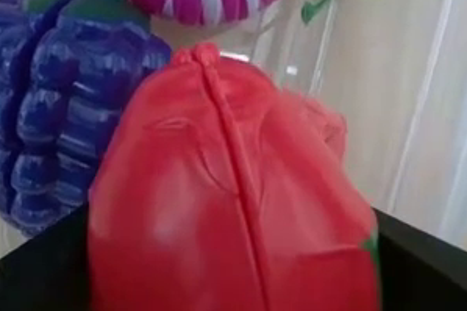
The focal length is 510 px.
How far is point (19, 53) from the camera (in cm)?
10.1
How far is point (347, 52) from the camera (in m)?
0.148
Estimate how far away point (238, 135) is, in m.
0.075
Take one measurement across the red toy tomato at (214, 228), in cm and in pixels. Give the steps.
Physical size ≈ 4.5 cm
Edge pixels: (89, 228), (374, 228)
Apparent size = 374 - 89 = 285 px
